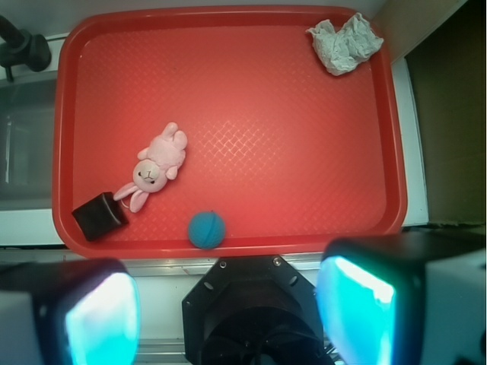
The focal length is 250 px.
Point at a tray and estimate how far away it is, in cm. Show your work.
Pixel: (229, 14)
Edges: (55, 134), (398, 129)
Span in the image = sqrt((398 - 55)^2 + (134 - 129)^2) = 343 px
Actual span ≈ 41.7 cm
Distance = focal length * actual span / span in the image = 250 * 41.7 / 343 = 30.4 cm
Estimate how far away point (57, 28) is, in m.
0.309
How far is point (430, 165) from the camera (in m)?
0.299
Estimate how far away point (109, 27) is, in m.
0.309
